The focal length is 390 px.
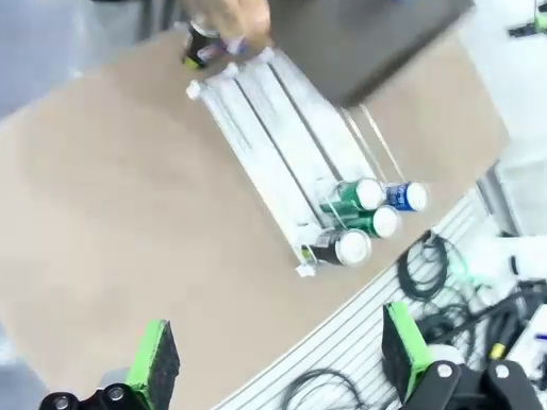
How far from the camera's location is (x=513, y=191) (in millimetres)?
2049

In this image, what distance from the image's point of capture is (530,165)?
6.050 ft

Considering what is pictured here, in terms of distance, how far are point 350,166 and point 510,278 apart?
585 millimetres

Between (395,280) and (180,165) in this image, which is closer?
(180,165)

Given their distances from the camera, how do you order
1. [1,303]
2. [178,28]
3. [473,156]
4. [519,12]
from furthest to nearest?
[519,12] → [473,156] → [178,28] → [1,303]

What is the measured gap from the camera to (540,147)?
5.676ft

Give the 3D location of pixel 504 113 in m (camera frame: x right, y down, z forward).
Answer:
(1.278, -0.513, 1.831)

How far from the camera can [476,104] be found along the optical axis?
0.874 meters

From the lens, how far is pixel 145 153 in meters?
0.595

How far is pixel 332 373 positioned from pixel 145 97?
2.296 ft

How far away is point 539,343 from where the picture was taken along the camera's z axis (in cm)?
98.1

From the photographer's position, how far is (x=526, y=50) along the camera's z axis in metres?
1.490

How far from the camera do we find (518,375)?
0.086 metres

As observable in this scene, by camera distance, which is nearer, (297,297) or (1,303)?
(1,303)

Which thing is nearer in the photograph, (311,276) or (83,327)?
(83,327)

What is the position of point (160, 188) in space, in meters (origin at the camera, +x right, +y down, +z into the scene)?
(-0.181, -0.026, 0.599)

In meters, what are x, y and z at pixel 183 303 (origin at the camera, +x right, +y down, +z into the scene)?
(-0.145, 0.157, 0.594)

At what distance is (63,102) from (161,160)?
19.7 centimetres

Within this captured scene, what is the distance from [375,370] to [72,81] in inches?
35.49

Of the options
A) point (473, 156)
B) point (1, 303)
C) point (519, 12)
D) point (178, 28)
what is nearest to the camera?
point (1, 303)

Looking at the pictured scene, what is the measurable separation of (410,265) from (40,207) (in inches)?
32.34

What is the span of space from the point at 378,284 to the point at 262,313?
1.227 feet

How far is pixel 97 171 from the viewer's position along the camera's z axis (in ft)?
1.859
